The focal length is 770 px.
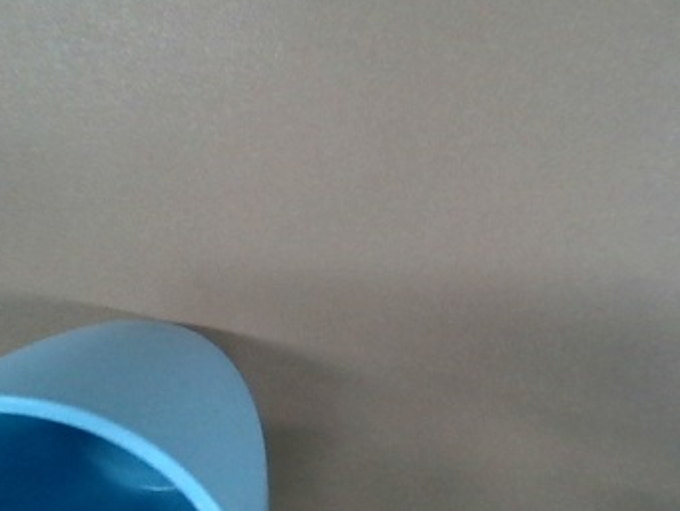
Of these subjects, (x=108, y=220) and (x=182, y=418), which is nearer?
(x=182, y=418)

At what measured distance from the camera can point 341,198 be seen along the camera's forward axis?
21.3 centimetres

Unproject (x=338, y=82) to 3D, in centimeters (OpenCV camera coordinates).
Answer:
(-0.1, -4.6, 20.9)

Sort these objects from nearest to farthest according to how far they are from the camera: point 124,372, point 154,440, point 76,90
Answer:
point 154,440
point 124,372
point 76,90

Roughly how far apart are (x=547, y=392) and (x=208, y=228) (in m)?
0.107

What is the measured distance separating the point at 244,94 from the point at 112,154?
3.9cm

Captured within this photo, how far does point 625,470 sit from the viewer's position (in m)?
0.225

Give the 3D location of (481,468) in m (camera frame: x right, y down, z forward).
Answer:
(0.041, 0.062, 0.224)

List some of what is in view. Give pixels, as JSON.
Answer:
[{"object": "cup", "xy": [96, 436]}]

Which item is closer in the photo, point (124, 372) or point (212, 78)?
point (124, 372)

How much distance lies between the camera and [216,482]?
0.123 metres

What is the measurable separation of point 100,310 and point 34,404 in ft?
0.335

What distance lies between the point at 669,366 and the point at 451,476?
0.231ft

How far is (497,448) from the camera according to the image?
223mm

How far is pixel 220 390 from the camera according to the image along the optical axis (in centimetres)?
17.7

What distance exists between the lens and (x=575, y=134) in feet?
0.694

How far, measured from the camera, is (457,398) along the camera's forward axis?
0.221m

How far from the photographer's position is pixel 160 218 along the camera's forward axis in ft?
0.697
